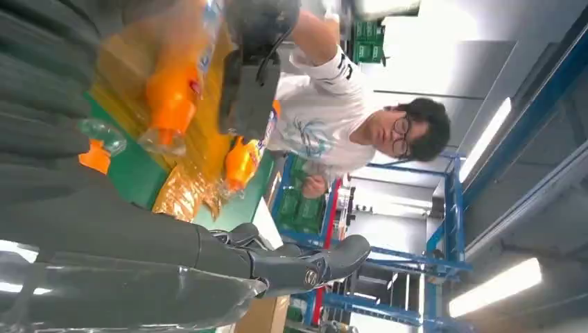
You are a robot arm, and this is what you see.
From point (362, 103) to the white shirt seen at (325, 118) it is one hundred twenty-seven millimetres.
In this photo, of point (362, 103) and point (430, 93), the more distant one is point (430, 93).
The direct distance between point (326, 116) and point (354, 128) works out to one hundred two millimetres.
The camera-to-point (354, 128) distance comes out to nine hundred ninety-eight millimetres.
